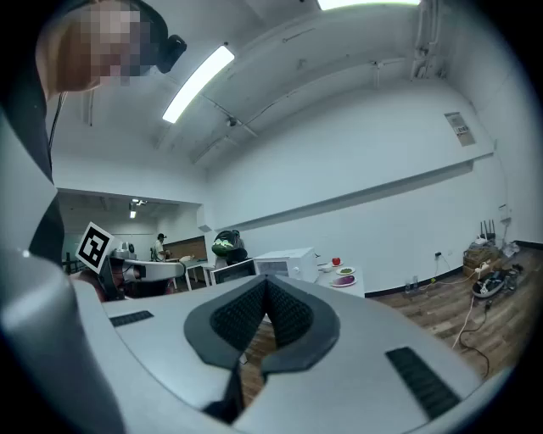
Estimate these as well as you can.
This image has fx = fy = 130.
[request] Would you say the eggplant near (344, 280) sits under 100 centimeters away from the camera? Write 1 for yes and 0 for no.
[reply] 1
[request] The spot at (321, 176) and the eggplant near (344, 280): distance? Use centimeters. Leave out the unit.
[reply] 136
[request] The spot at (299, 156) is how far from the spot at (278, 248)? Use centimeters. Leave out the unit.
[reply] 153
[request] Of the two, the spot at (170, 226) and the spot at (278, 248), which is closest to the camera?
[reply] spot at (278, 248)
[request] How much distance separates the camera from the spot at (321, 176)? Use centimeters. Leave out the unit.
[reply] 166
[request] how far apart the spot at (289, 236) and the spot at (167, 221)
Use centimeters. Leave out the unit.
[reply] 552
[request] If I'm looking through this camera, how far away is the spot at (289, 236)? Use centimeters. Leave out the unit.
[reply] 203
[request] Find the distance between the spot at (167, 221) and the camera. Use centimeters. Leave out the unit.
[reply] 475
